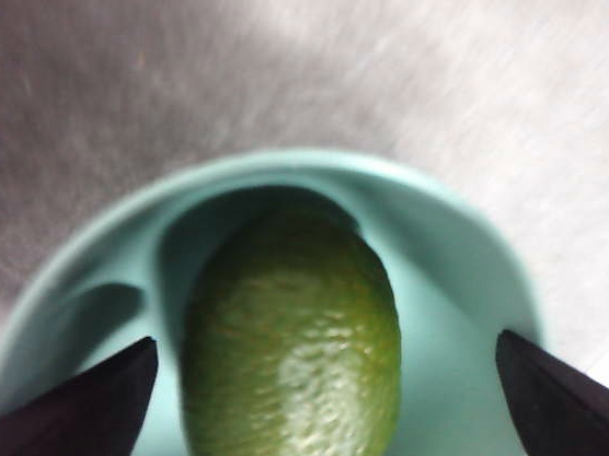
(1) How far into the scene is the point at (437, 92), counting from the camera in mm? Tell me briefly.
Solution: About 151 millimeters.
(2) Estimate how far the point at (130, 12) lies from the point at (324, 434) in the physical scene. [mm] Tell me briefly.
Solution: Approximately 115 millimeters.
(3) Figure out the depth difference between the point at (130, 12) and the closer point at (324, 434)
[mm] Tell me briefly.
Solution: by 20 millimeters
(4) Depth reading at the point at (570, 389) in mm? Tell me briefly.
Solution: Roughly 89 millimeters.
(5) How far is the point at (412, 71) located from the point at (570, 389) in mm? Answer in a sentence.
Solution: They're about 98 millimeters apart.
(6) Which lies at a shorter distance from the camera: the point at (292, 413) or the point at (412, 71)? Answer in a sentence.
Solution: The point at (292, 413) is in front.
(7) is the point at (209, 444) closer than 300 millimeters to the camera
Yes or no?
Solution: yes
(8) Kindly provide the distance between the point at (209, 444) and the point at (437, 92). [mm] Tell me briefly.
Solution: Approximately 116 millimeters.
